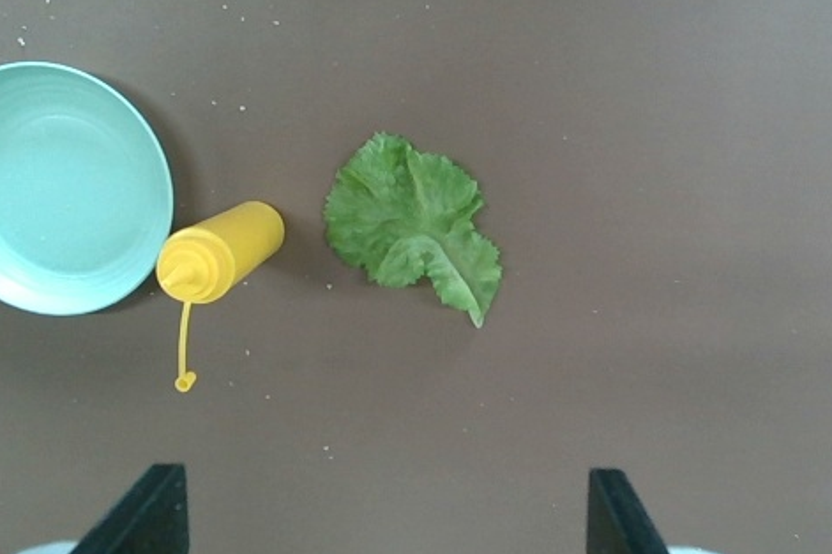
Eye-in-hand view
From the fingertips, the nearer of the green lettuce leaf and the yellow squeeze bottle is the yellow squeeze bottle.
